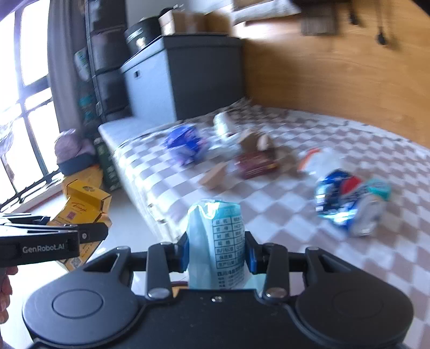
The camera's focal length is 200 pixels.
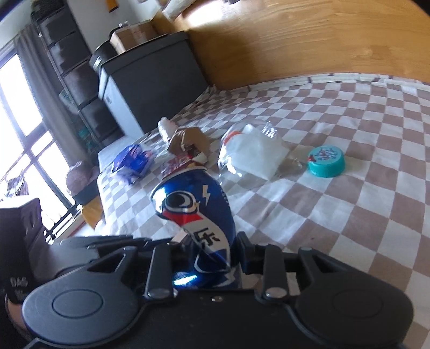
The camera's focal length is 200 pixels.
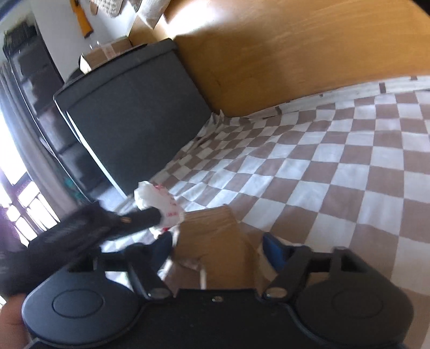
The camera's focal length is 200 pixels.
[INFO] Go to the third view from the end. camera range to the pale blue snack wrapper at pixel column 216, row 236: 0.108 m
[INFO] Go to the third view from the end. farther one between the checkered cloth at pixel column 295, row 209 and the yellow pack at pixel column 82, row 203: the checkered cloth
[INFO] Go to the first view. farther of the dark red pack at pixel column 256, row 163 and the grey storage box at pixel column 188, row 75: the grey storage box
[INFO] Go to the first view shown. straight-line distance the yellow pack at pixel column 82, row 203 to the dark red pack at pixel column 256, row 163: 0.288 m
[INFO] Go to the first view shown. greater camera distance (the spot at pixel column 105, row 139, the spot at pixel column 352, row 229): the spot at pixel column 105, row 139
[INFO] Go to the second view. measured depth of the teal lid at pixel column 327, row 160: 0.211 m
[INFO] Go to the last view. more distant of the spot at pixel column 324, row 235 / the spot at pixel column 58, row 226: the spot at pixel column 324, row 235
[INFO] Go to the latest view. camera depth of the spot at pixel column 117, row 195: 0.714 m
